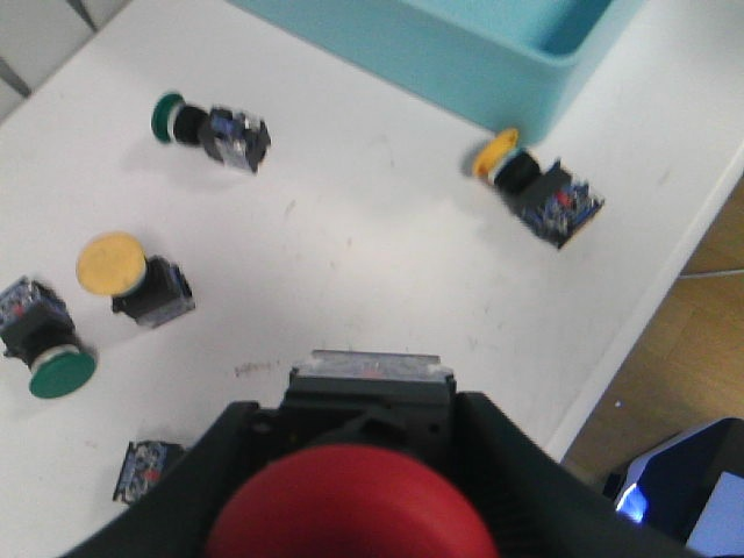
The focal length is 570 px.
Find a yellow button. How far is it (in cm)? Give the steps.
Location: (112, 264)
Edges: (77, 263), (145, 263)
Apparent size = 145 - 77 = 68 px
Real size ~ 4.2 cm
Depth = focal length * real size / apparent size = 570 * 4.2 / 68 = 35.2 cm
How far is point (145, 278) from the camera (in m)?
0.35
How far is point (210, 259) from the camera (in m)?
0.40
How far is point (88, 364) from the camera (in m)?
0.36
